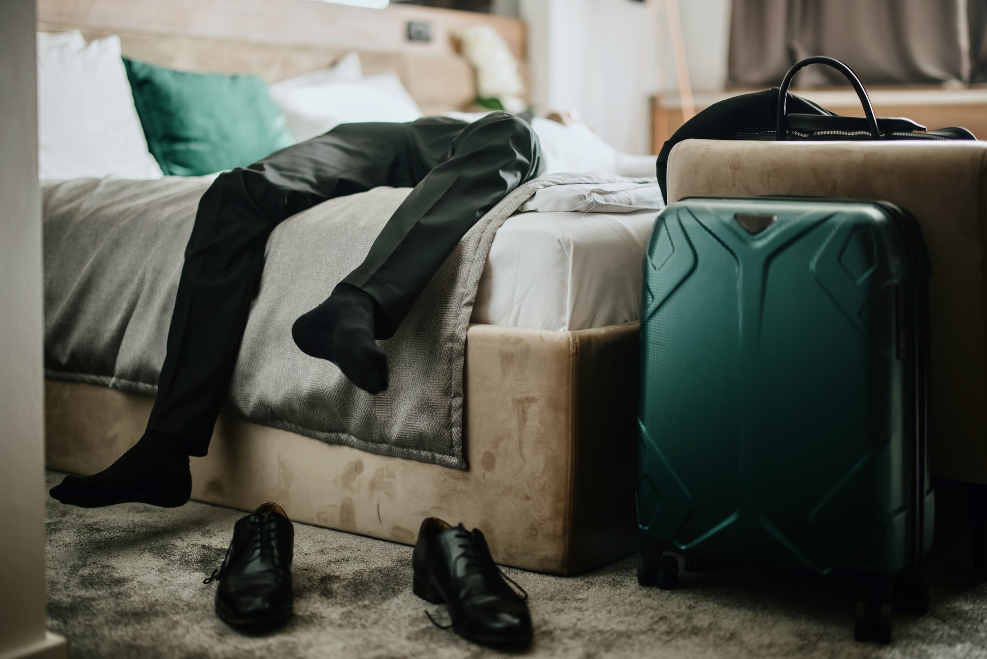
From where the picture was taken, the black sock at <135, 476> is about 2.4m away.
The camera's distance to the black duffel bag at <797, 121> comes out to 2.4m.
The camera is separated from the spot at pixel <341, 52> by 4.5m.
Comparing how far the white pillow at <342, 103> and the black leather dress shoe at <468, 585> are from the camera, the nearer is the black leather dress shoe.
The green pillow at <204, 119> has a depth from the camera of 3.6m.
